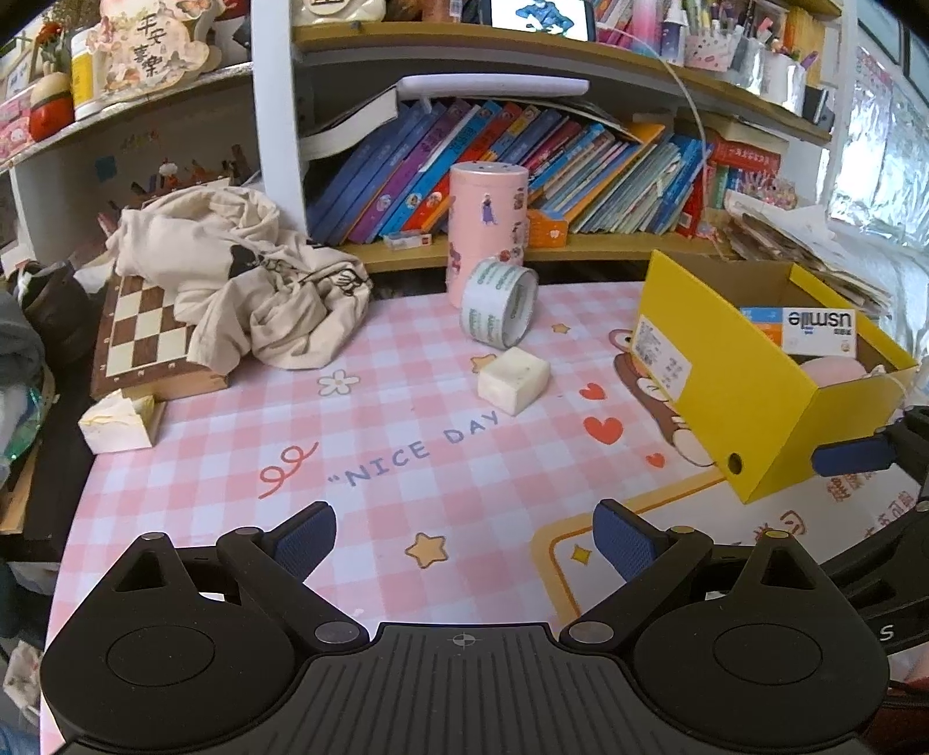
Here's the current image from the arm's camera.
From the camera's view, which side of the cream block at (514, 381) should you push, right or left, to slide it away from the tissue pack?
[A] right
[B] left
B

If the robot visits the cream block at (514, 381) first and then the tissue pack, which way does it travel between them, left or right?
[A] left
[B] right
A

Compared with panning left, does panning the camera right carry less or more chance of the crumpled beige cloth at (262, 291) blocking the middle of the view?
[A] more
[B] less
B

